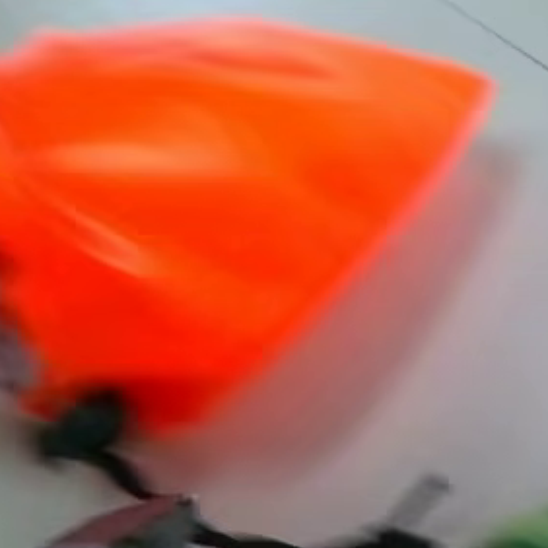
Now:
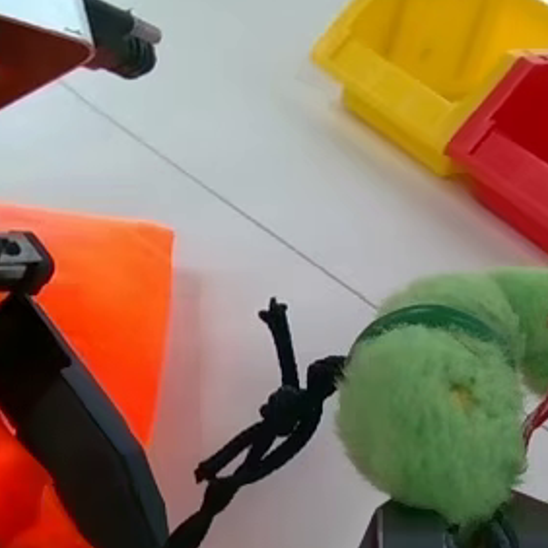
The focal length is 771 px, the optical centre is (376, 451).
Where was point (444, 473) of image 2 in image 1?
moved
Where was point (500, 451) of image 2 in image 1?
moved
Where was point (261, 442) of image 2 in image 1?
moved
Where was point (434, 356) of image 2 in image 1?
moved
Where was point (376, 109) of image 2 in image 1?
out of view
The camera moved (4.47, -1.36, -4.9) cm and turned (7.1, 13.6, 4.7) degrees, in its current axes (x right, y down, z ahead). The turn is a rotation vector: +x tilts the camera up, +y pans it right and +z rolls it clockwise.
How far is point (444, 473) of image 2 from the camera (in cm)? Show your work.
Same point in image 1: it moved, so can't triangulate
Depth ~ 8.7 cm
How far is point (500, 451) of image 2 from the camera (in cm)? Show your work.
Same point in image 1: it moved, so can't triangulate
Depth ~ 9.0 cm
